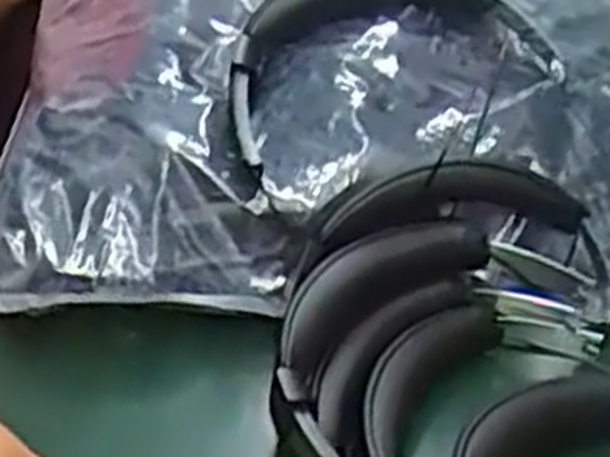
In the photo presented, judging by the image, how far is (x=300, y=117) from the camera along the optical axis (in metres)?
0.509

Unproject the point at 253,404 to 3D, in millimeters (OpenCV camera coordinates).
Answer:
(-23, 78, 513)

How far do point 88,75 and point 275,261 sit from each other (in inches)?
5.06

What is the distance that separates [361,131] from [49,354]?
0.566 feet

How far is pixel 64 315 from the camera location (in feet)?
1.670

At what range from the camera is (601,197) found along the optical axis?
51.7cm

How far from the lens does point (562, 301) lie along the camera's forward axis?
1.628 ft

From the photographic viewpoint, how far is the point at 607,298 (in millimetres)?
517

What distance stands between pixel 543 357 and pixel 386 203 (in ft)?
0.329

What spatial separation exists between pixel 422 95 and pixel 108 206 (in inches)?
5.94

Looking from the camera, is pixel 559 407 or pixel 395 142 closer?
pixel 559 407

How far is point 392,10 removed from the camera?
54.0 cm

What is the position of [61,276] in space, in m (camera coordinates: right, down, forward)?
(-0.100, 0.020, 0.476)

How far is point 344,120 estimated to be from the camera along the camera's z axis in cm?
50.6

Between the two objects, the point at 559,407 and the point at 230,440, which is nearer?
the point at 559,407

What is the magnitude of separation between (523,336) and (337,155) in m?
0.113

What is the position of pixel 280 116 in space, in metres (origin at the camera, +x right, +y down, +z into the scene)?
(-0.011, -0.050, 0.510)

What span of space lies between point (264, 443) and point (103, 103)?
169 millimetres

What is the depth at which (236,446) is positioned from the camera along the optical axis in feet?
1.721

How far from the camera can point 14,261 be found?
484mm
